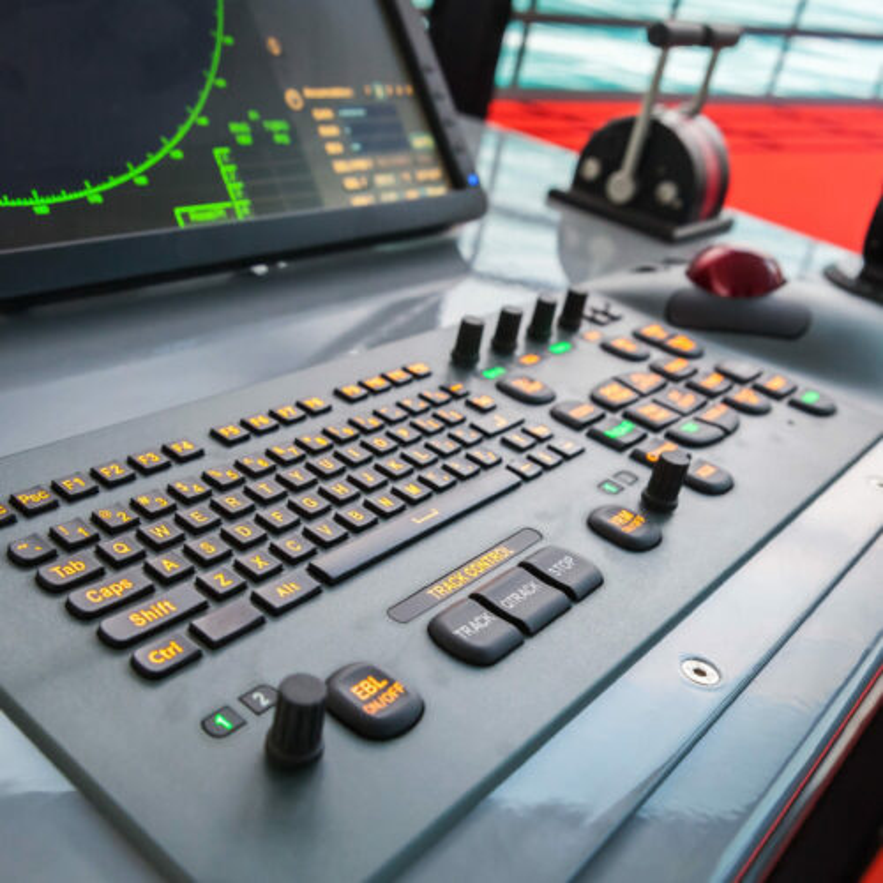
the space bar at x=412, y=527 depth estimate (metres): 0.51
closer to viewer the point at x=807, y=566 vs the shift key at x=150, y=617: shift key at x=150, y=617
the push button row at x=514, y=606 z-depth (metres): 0.48
the tab key at x=69, y=573 depth from viewpoint (metres): 0.46
the shift key at x=150, y=617–the space bar at x=412, y=527 distance (metres): 0.10
lens-to-point at x=64, y=108 distance (metres): 0.62
sensor-to-point at x=23, y=698 distance (metres): 0.42
the point at x=267, y=684 z distance from camera (metres): 0.44
